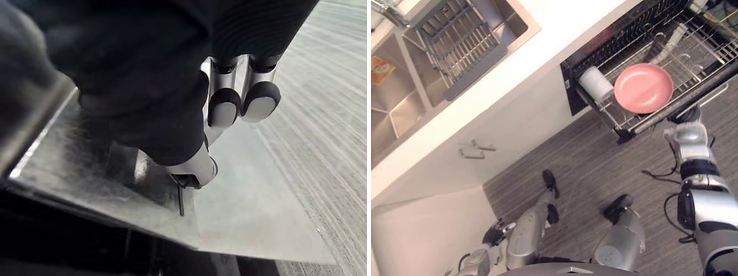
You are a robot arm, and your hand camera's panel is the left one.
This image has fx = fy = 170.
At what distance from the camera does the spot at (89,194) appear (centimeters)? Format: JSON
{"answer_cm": 8.5}
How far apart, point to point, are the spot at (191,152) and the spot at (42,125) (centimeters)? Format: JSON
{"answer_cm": 8.4}
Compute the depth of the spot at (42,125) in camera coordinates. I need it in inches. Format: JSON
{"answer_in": 3.7}
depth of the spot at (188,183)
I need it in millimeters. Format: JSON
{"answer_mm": 145}
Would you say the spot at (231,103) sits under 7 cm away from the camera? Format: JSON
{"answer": false}
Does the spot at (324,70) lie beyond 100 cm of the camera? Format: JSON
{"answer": false}
